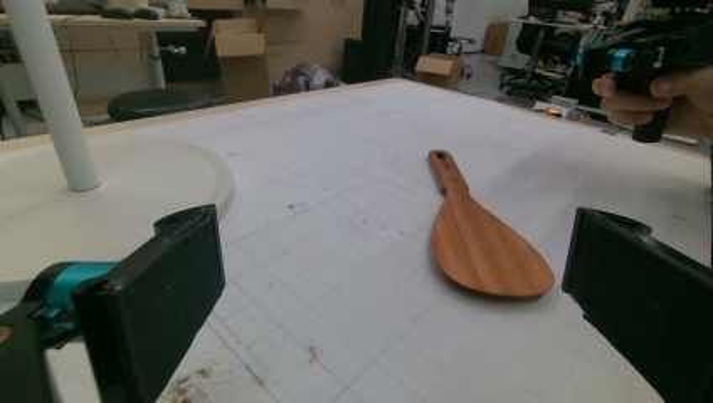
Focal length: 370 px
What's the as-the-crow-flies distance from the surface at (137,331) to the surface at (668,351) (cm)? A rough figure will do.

Around 9 centimetres

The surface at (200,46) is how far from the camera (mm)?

Around 2075 millimetres

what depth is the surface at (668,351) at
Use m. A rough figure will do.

Around 0.06 metres

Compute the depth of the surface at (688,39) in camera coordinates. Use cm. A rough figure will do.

Around 28 centimetres

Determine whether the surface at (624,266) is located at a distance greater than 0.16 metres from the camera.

No

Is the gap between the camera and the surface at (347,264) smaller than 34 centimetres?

Yes

